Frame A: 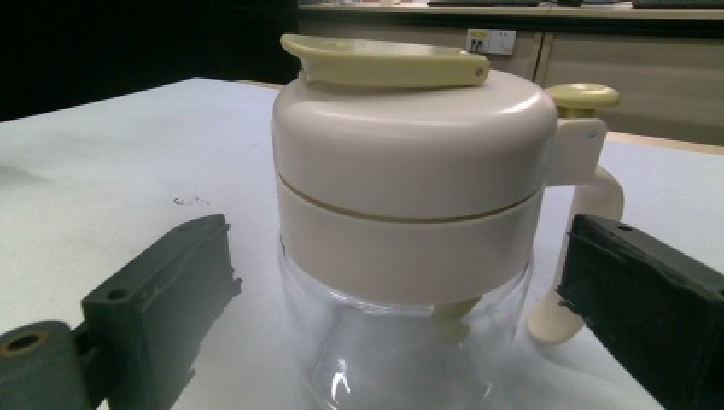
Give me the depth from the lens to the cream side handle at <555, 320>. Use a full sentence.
The depth of the cream side handle at <555, 320> is 15.3 cm.
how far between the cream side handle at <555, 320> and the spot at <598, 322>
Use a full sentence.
The distance from the cream side handle at <555, 320> to the spot at <598, 322> is 8.1 cm.
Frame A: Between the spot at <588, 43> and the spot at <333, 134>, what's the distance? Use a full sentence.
The Euclidean distance from the spot at <588, 43> to the spot at <333, 134> measures 149.5 cm.
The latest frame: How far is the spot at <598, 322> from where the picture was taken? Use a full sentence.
The photo places the spot at <598, 322> at a depth of 8.1 cm.
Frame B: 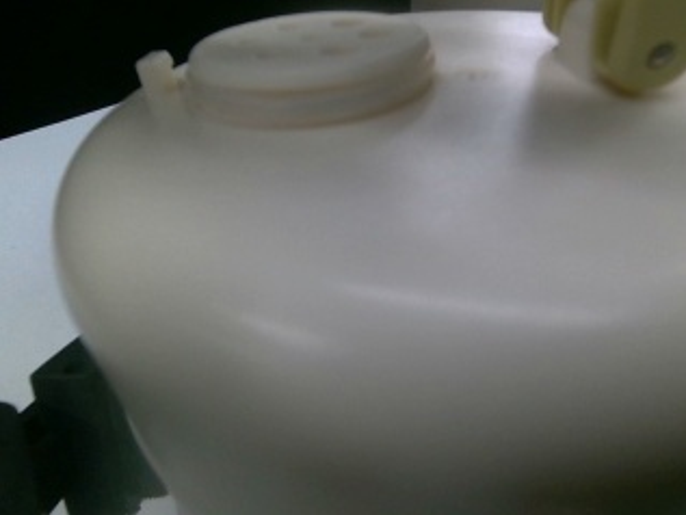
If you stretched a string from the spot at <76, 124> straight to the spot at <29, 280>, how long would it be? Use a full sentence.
As the crow flies, the spot at <76, 124> to the spot at <29, 280> is 20.7 cm.
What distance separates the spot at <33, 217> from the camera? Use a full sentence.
The spot at <33, 217> has a depth from the camera of 27.2 cm.
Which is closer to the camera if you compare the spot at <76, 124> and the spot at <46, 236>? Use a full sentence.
In the depth comparison of the spot at <76, 124> and the spot at <46, 236>, the closer one is the spot at <46, 236>.
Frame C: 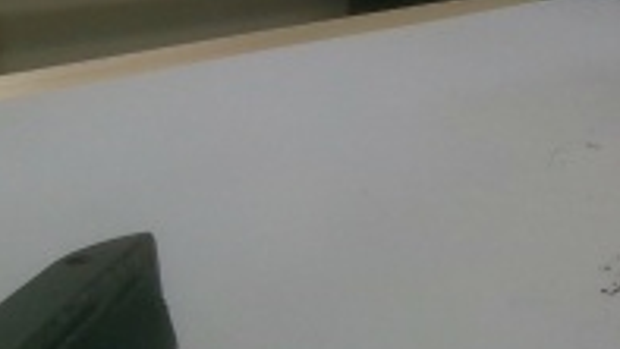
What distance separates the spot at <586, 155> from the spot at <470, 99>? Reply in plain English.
Straight-line distance, the spot at <586, 155> to the spot at <470, 99>: 8.8 cm.
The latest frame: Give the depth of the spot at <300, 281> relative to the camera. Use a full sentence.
Relative to the camera, the spot at <300, 281> sits at a depth of 25.1 cm.
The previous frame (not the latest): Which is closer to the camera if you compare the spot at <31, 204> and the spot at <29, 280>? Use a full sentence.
In the comparison between the spot at <31, 204> and the spot at <29, 280>, the closer to the camera is the spot at <29, 280>.
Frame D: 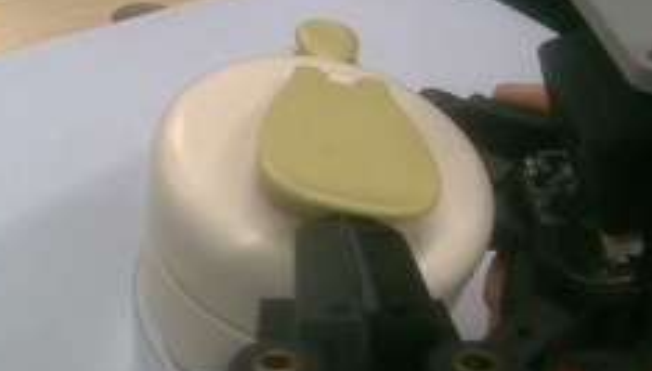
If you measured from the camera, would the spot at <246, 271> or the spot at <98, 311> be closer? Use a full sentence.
Checking the spot at <246, 271> against the spot at <98, 311>, the one with less depth is the spot at <246, 271>.
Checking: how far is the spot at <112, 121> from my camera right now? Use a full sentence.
The camera sees the spot at <112, 121> at a depth of 29.4 cm.
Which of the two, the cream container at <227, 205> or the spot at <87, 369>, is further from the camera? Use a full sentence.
Between the cream container at <227, 205> and the spot at <87, 369>, the more distant from the lens is the spot at <87, 369>.
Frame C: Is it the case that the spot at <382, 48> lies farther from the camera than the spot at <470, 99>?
yes
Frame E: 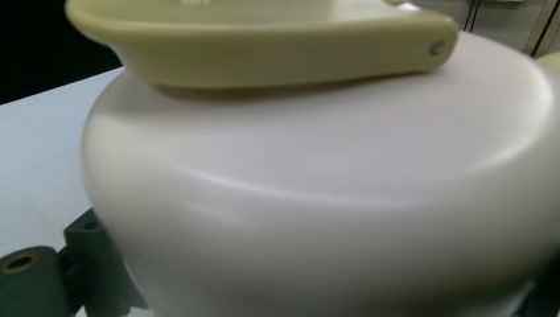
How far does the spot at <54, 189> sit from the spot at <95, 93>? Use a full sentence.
As the crow flies, the spot at <95, 93> to the spot at <54, 189> is 17.5 cm.
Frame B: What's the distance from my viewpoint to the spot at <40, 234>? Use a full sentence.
The spot at <40, 234> sits 25.6 cm from the camera.
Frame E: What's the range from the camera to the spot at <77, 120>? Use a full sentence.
The spot at <77, 120> sits 28.2 cm from the camera.
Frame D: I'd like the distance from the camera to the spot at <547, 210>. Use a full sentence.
The estimated depth of the spot at <547, 210> from the camera is 14.7 cm.
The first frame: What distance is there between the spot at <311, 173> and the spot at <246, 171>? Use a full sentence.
The estimated distance from the spot at <246, 171> to the spot at <311, 173> is 25.5 cm.
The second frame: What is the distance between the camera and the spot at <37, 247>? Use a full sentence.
The spot at <37, 247> sits 24.6 cm from the camera.
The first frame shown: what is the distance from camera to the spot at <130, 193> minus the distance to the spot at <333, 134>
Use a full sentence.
Behind the spot at <333, 134>, at a greater camera distance, sits the spot at <130, 193>, by 21.3 cm.
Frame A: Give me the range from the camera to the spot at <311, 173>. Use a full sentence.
The estimated depth of the spot at <311, 173> from the camera is 8.6 cm.
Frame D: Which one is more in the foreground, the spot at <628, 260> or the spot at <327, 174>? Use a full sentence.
Of the spot at <628, 260> and the spot at <327, 174>, the one in front from the camera's view is the spot at <327, 174>.
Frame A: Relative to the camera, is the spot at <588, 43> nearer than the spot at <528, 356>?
no
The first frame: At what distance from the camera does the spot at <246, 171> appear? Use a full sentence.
From the lens, the spot at <246, 171> is about 32.4 cm away.
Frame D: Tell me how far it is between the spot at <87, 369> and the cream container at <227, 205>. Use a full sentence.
As the crow flies, the spot at <87, 369> to the cream container at <227, 205> is 13.4 cm.
